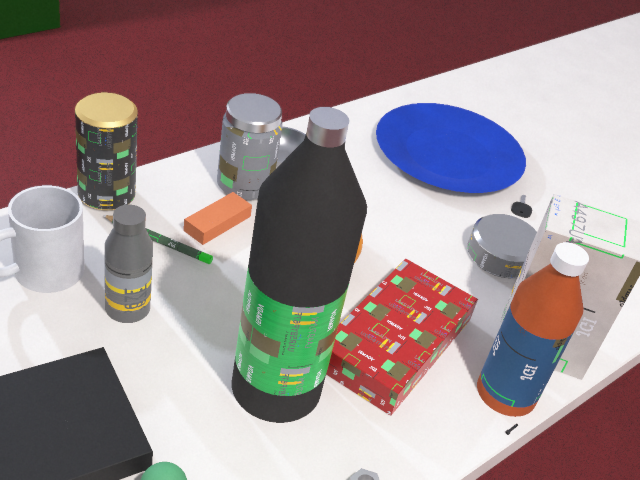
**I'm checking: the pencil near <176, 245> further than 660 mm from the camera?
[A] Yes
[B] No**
A

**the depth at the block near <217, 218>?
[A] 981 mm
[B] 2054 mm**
A

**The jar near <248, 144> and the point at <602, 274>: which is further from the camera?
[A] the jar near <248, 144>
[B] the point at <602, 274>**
A

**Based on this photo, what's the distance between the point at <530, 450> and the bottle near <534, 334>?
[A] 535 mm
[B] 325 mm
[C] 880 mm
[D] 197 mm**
C

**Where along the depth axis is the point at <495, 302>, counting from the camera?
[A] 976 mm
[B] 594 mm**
A

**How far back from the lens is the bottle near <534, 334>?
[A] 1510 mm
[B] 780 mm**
B

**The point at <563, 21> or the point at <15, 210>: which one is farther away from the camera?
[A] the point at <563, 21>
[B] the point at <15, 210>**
A

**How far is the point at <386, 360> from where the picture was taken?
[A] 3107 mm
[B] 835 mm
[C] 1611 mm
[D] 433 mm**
B

